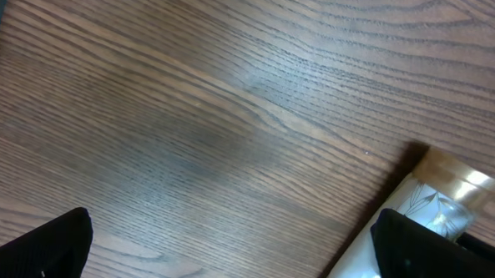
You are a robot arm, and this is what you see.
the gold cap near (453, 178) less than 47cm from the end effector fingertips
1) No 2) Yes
2)
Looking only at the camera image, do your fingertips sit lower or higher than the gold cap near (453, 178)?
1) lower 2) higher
1)
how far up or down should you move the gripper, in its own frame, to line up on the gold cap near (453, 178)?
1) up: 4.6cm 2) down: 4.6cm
2)
